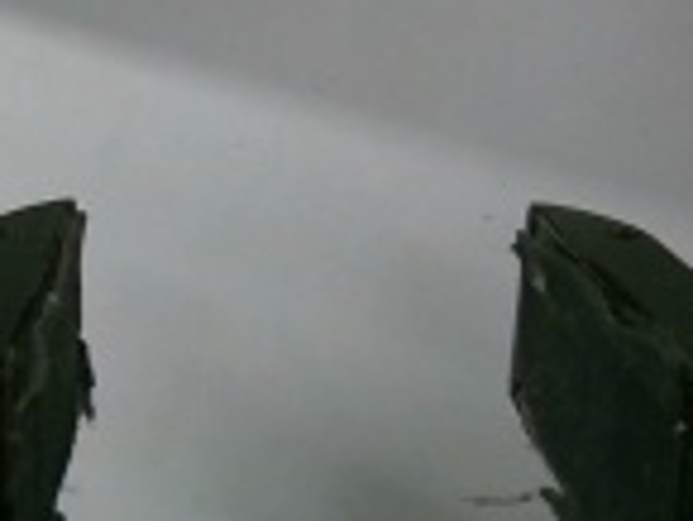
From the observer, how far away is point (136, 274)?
0.151 metres

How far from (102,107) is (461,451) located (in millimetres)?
80

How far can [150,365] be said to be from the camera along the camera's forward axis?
144 millimetres

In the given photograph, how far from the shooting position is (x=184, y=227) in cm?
15.5

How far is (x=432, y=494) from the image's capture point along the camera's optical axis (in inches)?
5.27

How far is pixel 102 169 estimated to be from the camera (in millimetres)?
161

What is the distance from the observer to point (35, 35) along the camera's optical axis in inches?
6.94

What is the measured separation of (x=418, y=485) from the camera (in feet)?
0.441

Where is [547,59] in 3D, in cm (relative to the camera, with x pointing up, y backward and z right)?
(3.2, -16.7, 3.1)

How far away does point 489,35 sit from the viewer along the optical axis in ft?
0.560

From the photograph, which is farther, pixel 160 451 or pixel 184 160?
pixel 184 160

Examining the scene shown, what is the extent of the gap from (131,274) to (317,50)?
50 millimetres

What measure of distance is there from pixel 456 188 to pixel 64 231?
76 millimetres

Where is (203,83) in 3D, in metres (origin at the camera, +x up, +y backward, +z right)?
(0.029, -0.169, -0.024)

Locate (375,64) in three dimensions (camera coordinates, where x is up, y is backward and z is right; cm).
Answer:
(3.2, -16.9, 0.4)

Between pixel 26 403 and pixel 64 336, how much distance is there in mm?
14

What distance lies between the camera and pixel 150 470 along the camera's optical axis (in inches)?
5.37

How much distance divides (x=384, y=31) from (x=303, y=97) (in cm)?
1.9

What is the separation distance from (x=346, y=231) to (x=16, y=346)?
8.4 cm
